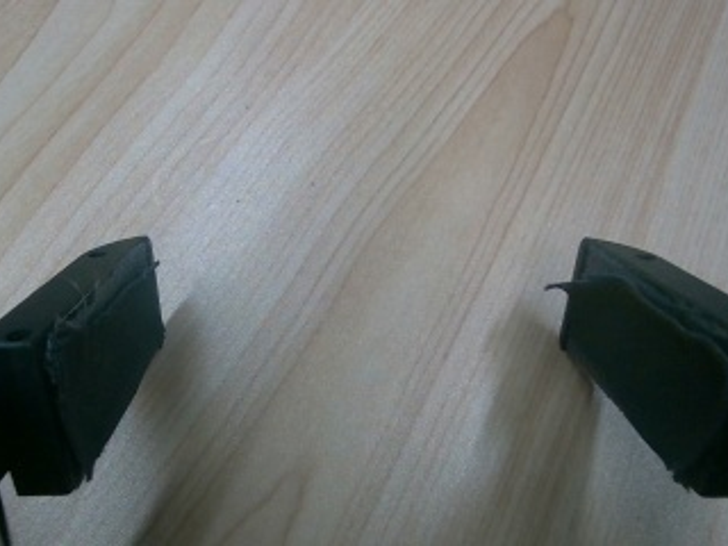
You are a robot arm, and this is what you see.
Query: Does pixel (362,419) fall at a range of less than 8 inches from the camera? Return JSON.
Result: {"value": true}
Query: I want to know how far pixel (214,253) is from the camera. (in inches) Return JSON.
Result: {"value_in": 4.2}
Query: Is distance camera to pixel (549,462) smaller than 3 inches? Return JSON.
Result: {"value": false}
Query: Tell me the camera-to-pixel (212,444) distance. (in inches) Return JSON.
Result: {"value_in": 3.6}
